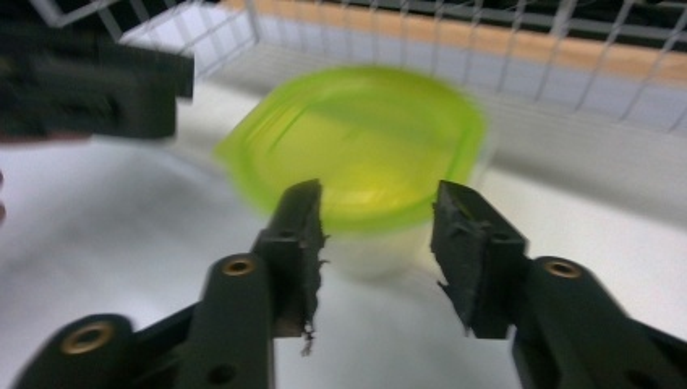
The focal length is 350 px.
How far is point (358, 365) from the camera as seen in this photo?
0.525ft

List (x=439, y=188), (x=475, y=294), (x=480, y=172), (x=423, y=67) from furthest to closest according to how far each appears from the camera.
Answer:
(x=423, y=67)
(x=480, y=172)
(x=439, y=188)
(x=475, y=294)

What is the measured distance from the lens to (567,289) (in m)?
0.064

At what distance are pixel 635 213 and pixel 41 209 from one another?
37.1 centimetres

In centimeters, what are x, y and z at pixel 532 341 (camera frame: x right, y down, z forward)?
(3.6, 2.8, 6.6)

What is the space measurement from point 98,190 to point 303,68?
18.8cm

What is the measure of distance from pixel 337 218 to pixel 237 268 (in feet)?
0.225

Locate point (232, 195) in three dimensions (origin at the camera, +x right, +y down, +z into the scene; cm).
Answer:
(-7.4, 0.0, 23.9)

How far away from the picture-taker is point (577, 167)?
0.659ft

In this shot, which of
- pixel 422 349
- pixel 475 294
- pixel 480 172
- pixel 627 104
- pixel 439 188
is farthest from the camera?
pixel 627 104

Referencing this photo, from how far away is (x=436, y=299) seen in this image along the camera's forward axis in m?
0.176

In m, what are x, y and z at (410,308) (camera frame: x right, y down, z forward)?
(0.034, 0.056, 0.175)

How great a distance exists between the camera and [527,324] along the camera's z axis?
0.069m

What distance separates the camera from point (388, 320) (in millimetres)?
172

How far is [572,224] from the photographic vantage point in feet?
0.583

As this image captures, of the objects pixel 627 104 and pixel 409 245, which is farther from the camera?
pixel 627 104

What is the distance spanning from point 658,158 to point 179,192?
0.299 meters

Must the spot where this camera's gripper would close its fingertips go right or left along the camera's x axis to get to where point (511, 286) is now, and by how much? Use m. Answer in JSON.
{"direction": "right", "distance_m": 0.028}

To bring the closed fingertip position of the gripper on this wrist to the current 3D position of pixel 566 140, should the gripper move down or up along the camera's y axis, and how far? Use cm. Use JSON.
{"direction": "up", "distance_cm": 4.2}

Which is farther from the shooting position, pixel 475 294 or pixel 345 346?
pixel 345 346

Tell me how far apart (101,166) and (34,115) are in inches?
5.97

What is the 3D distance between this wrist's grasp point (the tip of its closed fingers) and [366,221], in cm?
2.4

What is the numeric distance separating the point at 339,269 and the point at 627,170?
0.170 meters

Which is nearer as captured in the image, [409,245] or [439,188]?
[439,188]

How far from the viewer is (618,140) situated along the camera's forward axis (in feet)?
0.693

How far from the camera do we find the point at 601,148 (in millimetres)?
208

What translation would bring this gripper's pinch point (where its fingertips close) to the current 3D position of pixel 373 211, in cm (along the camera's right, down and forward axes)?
(0.4, -0.2, 3.1)
